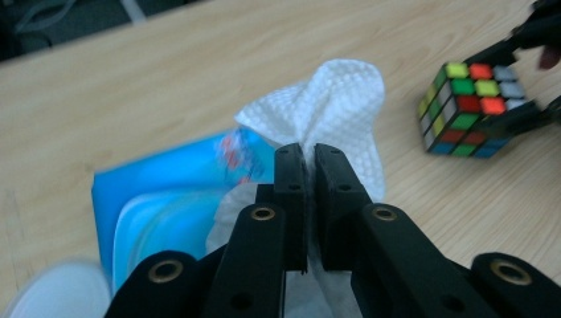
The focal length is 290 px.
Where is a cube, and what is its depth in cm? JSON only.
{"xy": [475, 90], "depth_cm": 22.2}
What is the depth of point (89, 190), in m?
0.244
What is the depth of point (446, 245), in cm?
21.4
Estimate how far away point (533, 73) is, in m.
0.321
